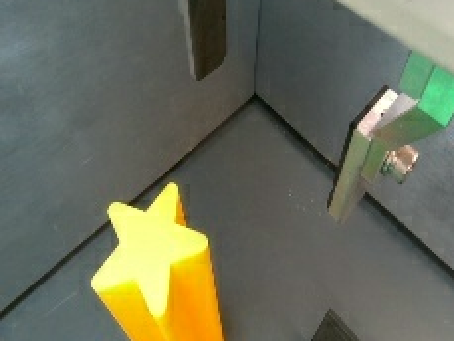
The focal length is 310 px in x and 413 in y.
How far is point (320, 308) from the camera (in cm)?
28.7
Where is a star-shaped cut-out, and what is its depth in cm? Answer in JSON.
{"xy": [157, 284], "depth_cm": 13.8}
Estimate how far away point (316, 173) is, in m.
0.360
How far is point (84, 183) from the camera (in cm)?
29.4
